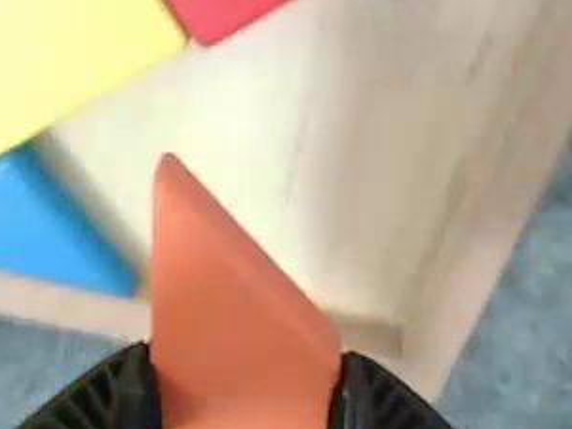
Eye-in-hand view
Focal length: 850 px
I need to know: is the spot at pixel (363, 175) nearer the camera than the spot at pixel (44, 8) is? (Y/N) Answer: N
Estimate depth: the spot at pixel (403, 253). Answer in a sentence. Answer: From the lens, the spot at pixel (403, 253) is about 15.8 cm away.
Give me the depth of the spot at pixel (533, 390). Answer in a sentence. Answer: Looking through the camera, the spot at pixel (533, 390) is about 17.7 cm away.
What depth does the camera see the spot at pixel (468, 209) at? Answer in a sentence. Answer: The scene depth at the spot at pixel (468, 209) is 15.3 cm.
